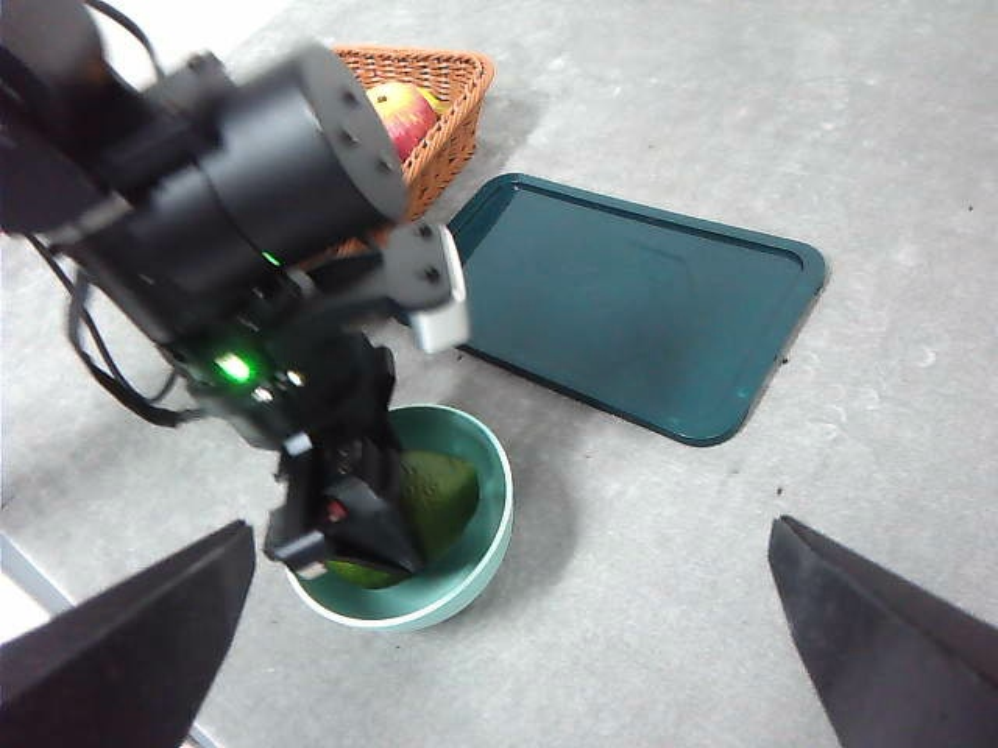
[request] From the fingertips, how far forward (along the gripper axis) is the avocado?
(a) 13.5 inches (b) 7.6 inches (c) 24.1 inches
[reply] (b)
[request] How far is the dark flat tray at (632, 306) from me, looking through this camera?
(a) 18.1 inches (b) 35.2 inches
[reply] (a)
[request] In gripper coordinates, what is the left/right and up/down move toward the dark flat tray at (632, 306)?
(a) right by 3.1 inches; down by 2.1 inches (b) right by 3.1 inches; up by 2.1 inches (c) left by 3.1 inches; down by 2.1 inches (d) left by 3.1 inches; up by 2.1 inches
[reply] (a)
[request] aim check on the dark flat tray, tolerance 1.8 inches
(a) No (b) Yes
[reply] (a)
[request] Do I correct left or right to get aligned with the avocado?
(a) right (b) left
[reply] (b)
